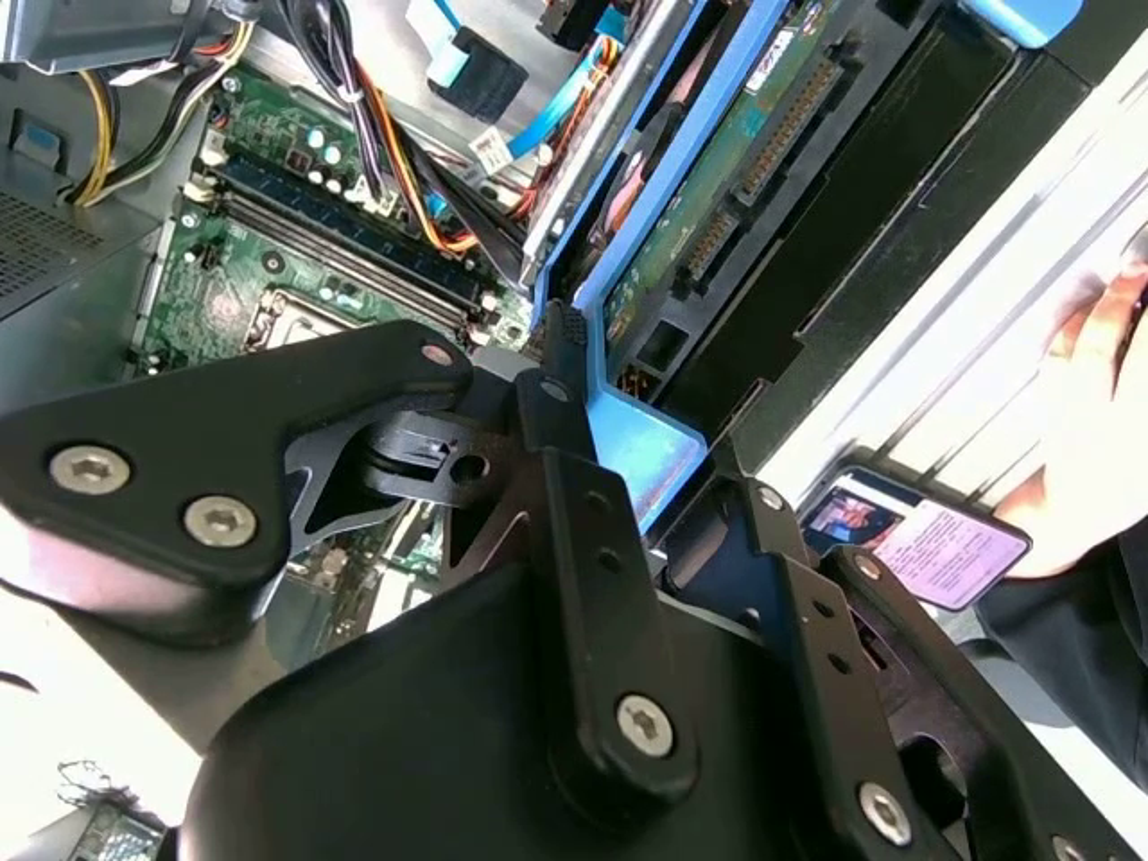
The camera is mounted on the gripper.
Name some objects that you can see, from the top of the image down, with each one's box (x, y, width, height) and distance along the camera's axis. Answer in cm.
1. black cable bundle: [278, 0, 246, 283]; 25.6 cm
2. blue ribbon cable: [508, 39, 95, 121]; 28.1 cm
3. green circuit board: [213, 66, 191, 158]; 33.1 cm
4. black cable bundle: [106, 66, 111, 121]; 31.6 cm
5. green circuit board: [140, 204, 294, 162]; 37.0 cm
6. green circuit board: [396, 522, 47, 56]; 47.5 cm

